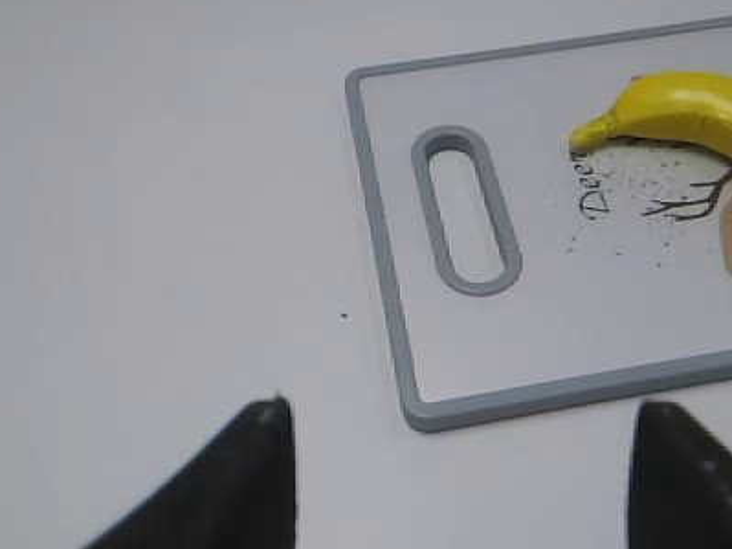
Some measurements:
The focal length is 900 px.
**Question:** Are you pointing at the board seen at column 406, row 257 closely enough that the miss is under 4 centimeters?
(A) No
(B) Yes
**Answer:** (A)

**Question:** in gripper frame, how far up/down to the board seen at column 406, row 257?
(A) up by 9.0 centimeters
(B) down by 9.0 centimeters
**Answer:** (B)

